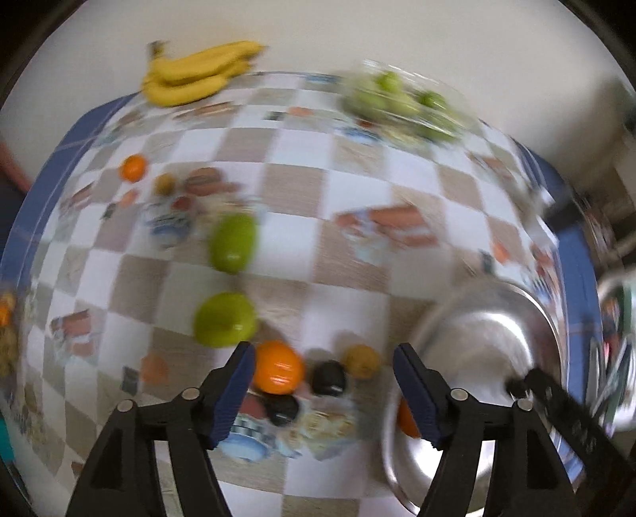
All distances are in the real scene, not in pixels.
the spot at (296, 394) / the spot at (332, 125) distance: 29.9 centimeters
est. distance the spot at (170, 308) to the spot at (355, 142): 26.6 centimeters
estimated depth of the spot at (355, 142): 25.6 centimeters
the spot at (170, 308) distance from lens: 18.3 centimeters
